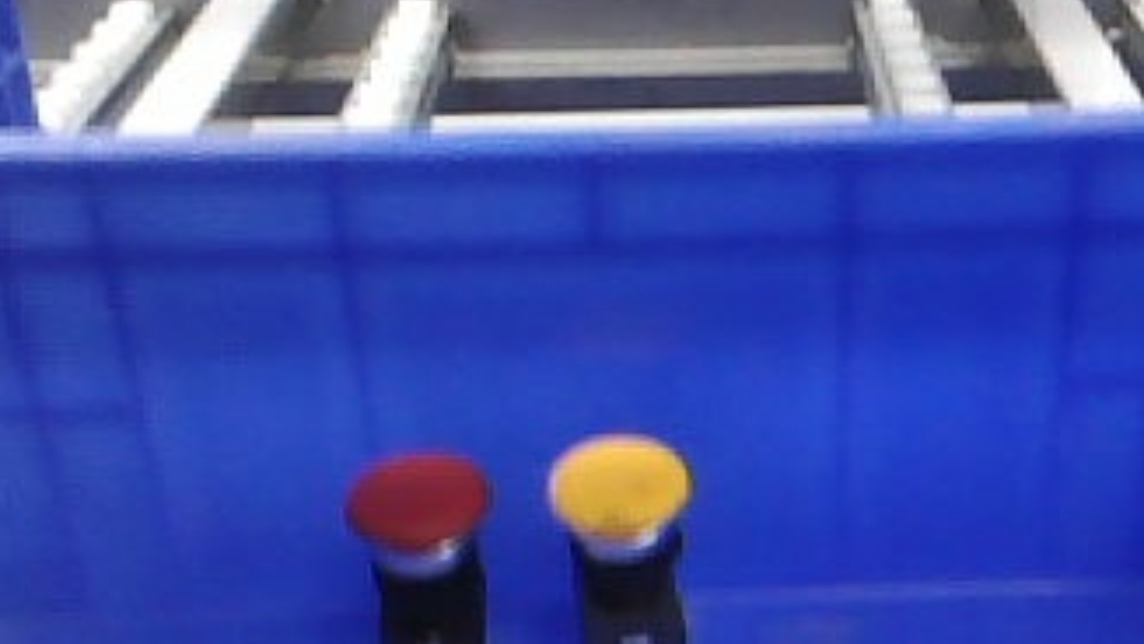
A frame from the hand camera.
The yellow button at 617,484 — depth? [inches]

18.4 in

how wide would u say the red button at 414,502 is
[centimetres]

3.8 cm

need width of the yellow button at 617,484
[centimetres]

3.8 cm

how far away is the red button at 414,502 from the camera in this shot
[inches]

18.4 in

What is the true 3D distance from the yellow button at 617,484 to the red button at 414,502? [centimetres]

5.5 cm

